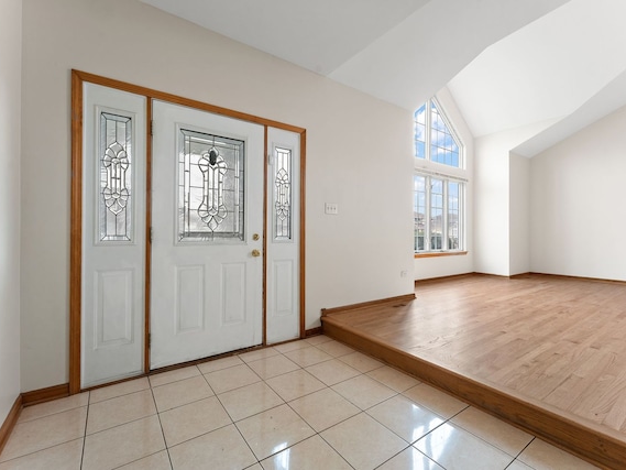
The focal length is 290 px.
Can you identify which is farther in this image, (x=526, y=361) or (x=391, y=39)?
(x=391, y=39)

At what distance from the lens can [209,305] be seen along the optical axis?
2.52 meters

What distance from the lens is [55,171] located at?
1943mm

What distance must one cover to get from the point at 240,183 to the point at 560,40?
5215 mm

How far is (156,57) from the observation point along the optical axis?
2289mm

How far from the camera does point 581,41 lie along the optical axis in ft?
13.7

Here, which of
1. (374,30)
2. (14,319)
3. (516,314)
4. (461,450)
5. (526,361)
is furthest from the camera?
(516,314)

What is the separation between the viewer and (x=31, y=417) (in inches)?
69.2

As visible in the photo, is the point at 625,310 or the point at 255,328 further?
the point at 625,310

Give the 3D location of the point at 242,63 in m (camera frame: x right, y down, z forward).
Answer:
(-0.64, -1.56, 2.67)

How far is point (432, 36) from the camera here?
9.50 feet

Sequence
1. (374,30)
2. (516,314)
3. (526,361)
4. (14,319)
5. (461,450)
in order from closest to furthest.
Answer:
(461,450) < (14,319) < (526,361) < (374,30) < (516,314)

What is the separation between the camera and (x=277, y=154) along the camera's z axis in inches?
115

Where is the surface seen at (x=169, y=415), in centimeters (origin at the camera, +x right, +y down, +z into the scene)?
(-85, 108, 177)

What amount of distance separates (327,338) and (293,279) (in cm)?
72

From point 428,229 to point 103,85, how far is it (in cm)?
537

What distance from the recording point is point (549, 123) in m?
5.35

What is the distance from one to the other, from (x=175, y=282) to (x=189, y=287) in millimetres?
121

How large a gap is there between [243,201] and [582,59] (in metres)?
5.52

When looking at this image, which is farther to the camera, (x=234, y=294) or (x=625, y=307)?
(x=625, y=307)

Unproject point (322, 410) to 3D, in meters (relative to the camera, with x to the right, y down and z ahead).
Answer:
(0.06, 1.08, 1.81)

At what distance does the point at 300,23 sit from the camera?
8.14 feet

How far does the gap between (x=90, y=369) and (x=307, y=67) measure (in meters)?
3.22
